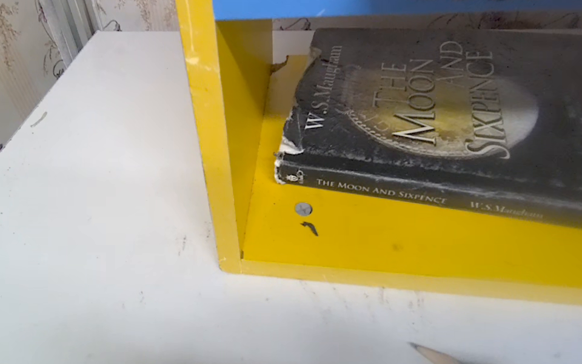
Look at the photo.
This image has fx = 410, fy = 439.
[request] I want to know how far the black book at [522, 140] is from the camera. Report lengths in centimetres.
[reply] 24.9 centimeters
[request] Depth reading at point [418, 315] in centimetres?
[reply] 20.7 centimeters
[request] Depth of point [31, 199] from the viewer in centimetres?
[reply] 25.2 centimeters
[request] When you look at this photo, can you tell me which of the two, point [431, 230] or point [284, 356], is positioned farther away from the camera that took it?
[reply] Point [431, 230]
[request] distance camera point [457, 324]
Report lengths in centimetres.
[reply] 20.4 centimeters
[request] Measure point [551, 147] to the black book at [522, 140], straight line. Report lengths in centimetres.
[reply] 1.3 centimeters
